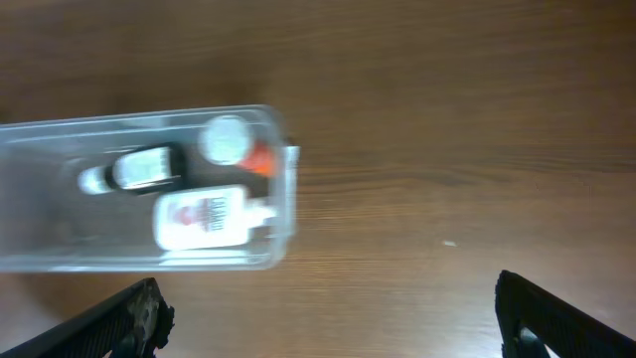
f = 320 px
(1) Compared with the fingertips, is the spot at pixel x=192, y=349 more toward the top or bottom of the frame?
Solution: The spot at pixel x=192, y=349 is nearer the bottom of the frame than the fingertips.
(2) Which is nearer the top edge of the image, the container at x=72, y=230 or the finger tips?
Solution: The container at x=72, y=230 is closer to the top edge than the finger tips.
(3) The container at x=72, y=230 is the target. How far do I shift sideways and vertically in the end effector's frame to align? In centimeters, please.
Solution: Move the gripper 29.9 centimetres left and 14.9 centimetres down.
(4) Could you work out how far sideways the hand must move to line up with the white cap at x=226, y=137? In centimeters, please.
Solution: 6.2 centimetres left.
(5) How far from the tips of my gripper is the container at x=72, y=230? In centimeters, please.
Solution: That's about 41.9 centimetres.
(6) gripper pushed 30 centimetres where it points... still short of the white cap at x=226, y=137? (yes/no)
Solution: no
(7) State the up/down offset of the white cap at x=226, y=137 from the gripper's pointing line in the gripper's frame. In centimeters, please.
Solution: Should be 0.4 centimetres up.
